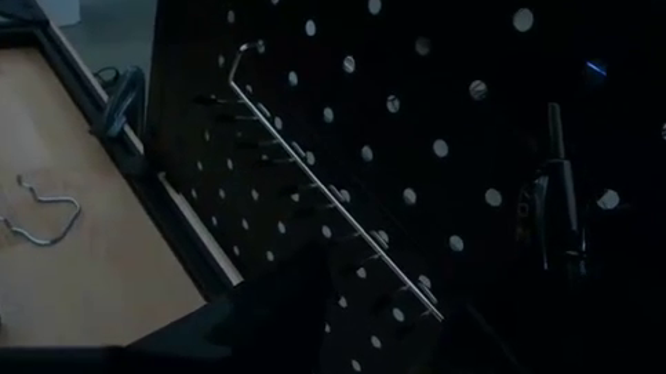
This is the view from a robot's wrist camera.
Which direction, right or left, is a sideways-moving arm going if it passes over the loose silver hook near [43, 242] before the long silver rod near [338, 207]?
=> right
If a robot mixed up left and right and fetched what it thought was the left one of the long silver rod near [338, 207] and the loose silver hook near [43, 242] in this image, which would it bring, the loose silver hook near [43, 242] or the long silver rod near [338, 207]?
=> the long silver rod
